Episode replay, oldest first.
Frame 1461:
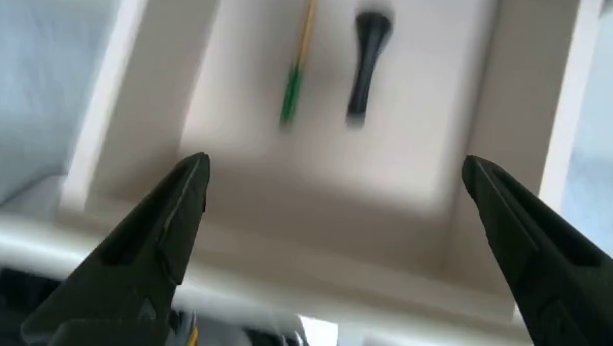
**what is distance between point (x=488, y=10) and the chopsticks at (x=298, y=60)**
0.236 m

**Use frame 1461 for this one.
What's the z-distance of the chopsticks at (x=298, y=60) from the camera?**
0.402 m

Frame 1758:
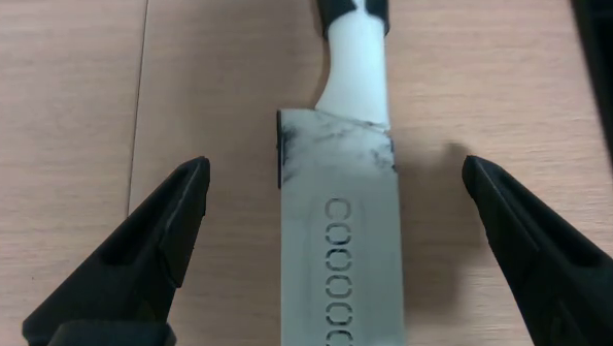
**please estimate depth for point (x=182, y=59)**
0.167 m

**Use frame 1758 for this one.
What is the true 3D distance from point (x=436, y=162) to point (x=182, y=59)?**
0.131 m

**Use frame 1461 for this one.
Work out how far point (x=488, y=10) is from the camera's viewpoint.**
0.396 m

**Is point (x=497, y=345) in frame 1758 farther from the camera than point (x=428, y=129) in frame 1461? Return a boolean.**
false

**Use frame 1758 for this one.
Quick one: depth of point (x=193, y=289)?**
0.136 m

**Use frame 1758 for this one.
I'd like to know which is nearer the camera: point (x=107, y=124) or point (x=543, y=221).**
point (x=543, y=221)

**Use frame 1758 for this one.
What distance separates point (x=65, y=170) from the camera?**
0.152 m

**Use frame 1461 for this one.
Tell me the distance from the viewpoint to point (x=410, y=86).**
0.409 m

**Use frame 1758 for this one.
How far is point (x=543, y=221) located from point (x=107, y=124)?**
0.176 m

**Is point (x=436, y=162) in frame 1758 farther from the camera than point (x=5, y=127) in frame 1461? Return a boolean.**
false

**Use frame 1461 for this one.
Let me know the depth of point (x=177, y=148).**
0.392 m

